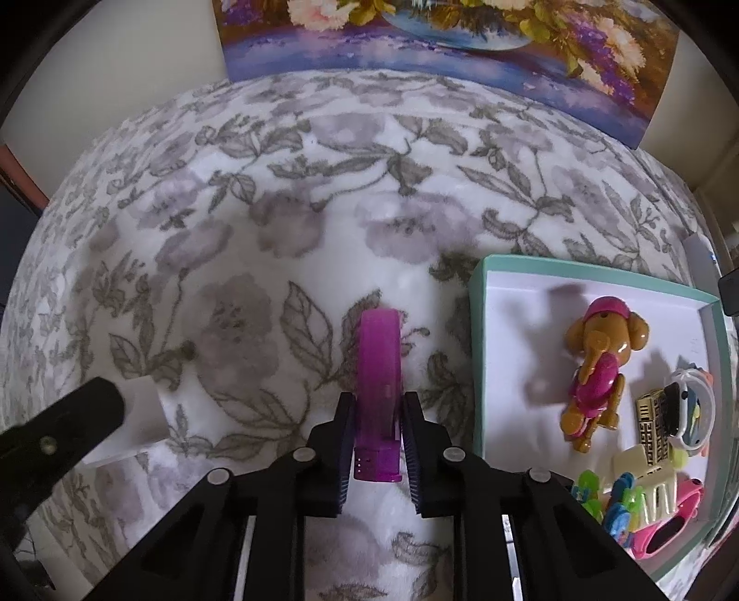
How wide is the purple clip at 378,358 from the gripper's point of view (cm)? About 1.9 centimetres, judging by the image.
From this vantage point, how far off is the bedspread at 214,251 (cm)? Somewhere near 16.5 centimetres.
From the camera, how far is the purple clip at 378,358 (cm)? It's roughly 12.7 centimetres from the lens.
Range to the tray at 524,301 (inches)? It's 5.7 inches away.
